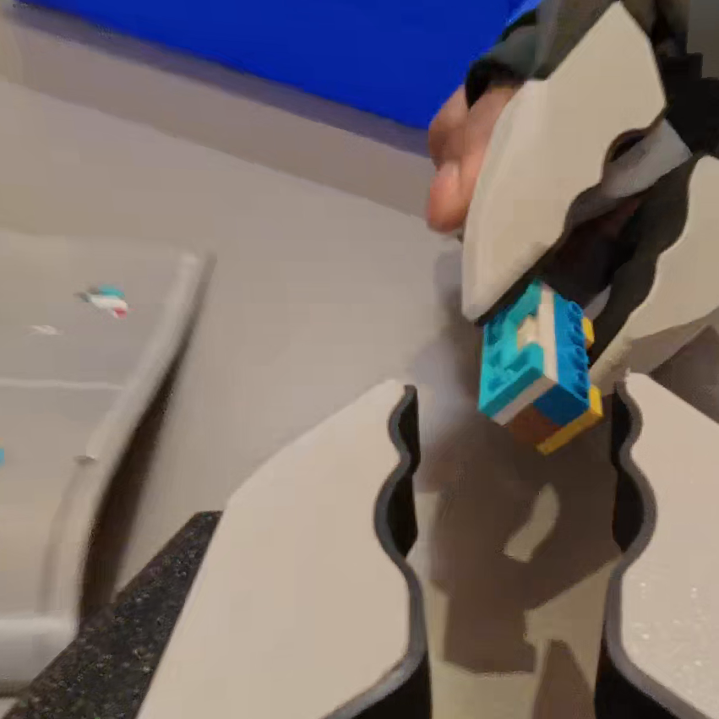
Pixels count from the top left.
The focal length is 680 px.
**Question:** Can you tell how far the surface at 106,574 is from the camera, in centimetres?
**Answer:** about 19.0 cm

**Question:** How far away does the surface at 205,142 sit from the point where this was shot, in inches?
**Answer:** about 14.2 in

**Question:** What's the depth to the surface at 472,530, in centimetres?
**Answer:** about 20.0 cm

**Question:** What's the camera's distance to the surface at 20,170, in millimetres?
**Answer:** about 329 mm

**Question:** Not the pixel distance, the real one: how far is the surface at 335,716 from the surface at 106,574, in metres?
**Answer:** about 0.139 m

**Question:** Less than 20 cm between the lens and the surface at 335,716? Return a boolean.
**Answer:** true

